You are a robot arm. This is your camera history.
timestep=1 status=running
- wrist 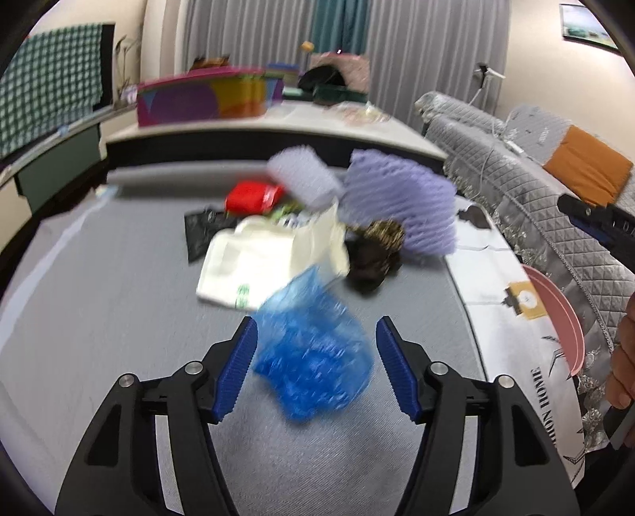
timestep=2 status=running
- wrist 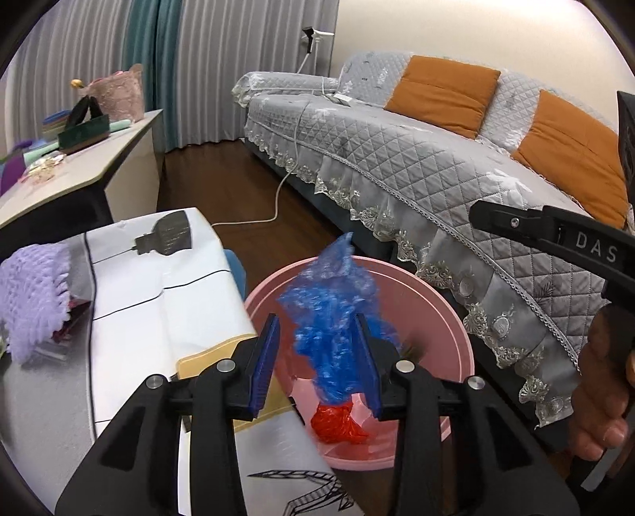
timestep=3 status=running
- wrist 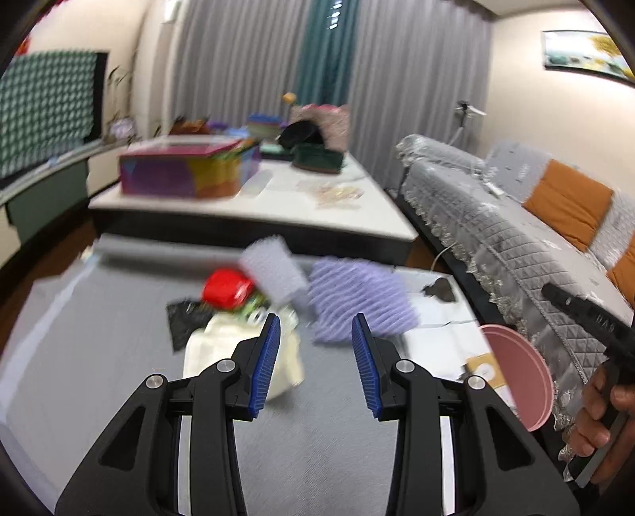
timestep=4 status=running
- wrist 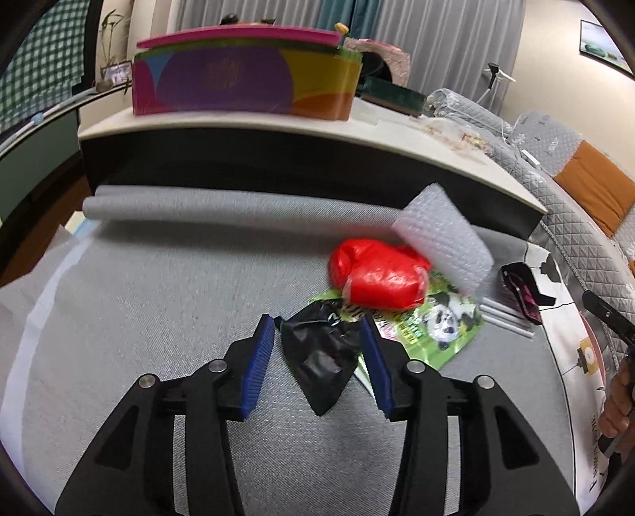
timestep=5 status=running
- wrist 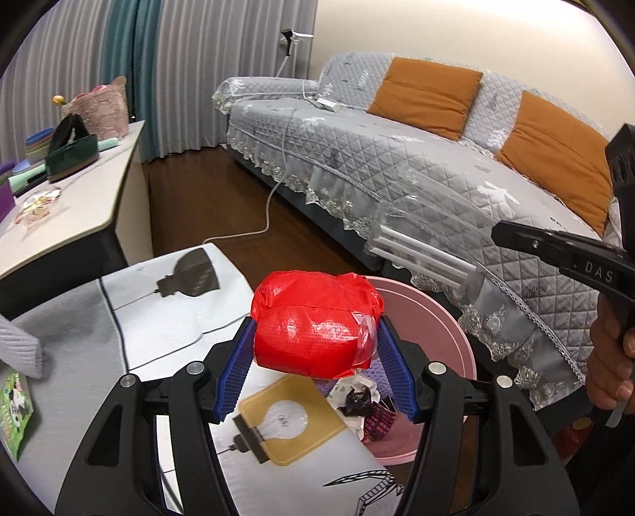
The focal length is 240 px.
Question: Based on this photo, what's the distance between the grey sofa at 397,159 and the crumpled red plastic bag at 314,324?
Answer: ~19.3 in

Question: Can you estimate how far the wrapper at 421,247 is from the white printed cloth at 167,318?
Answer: ~19.3 in

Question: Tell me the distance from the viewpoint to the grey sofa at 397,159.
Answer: ~19.3 in

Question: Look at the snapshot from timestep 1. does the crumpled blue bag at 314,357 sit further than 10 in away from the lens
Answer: no

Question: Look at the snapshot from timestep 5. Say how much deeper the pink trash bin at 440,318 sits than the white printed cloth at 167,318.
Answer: ~4.4 in

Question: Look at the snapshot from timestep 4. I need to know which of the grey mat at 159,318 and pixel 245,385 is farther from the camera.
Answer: the grey mat at 159,318

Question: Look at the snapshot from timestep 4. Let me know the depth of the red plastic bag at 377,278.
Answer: ~6.3 in

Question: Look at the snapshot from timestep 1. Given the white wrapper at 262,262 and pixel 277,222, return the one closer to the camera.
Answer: the white wrapper at 262,262

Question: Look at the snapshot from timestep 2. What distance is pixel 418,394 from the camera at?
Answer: ~2.4 in

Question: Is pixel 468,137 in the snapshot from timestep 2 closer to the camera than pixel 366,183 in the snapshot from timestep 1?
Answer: no

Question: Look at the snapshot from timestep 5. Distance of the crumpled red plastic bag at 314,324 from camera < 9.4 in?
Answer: yes

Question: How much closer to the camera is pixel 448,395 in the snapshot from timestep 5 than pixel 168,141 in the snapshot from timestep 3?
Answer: 12.8 in

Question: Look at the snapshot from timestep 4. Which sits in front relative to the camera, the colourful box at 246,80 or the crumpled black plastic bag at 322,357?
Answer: the crumpled black plastic bag

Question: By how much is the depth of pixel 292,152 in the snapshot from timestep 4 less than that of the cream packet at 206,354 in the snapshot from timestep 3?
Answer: 1.5 in

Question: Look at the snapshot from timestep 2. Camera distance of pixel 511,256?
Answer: ~12.4 in

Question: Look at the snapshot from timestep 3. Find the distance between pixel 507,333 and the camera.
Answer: ~15.3 in

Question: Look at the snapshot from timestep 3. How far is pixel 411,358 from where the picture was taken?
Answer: ~10.9 in

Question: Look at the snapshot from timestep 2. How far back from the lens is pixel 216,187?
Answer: ~42.1 in

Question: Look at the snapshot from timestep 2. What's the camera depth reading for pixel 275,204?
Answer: ~38.3 in

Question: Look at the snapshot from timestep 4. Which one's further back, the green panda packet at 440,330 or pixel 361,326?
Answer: the green panda packet at 440,330

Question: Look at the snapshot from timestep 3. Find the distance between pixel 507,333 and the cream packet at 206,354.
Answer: ~21.7 in

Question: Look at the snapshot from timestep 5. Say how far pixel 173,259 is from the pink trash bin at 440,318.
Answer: ~13.5 in

